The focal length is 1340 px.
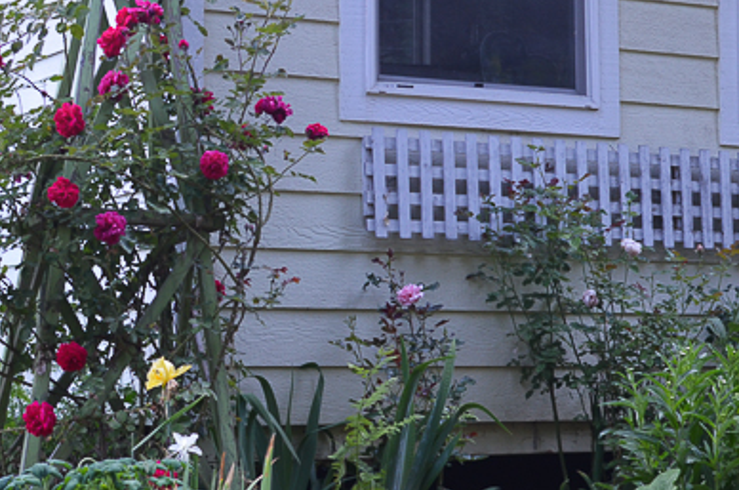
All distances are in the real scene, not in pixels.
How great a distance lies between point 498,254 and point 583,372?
1.60ft

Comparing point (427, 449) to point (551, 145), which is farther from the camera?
point (551, 145)

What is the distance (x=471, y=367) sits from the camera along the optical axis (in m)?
4.62

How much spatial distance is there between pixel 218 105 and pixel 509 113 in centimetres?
127

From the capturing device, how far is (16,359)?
356 centimetres

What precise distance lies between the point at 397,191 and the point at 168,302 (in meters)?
1.15

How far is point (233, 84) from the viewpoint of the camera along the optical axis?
4244 mm

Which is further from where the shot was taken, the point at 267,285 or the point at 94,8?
the point at 267,285

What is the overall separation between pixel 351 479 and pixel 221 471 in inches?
38.9

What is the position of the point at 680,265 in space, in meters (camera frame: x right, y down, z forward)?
(1.12, 0.07, 4.80)

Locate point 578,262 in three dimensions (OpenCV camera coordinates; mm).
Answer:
(733, 60, 4706)

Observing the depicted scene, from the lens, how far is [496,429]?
4.73 metres

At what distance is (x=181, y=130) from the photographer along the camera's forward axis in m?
3.59

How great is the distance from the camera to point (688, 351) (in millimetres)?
3466

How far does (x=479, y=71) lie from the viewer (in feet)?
15.4

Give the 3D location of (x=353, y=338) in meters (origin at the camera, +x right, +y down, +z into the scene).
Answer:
(-0.05, 0.29, 4.25)

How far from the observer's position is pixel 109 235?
327 centimetres

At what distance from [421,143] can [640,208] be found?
0.91m

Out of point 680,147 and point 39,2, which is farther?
point 680,147

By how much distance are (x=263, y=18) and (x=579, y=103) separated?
1.30 meters

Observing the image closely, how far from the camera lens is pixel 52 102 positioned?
3.53m
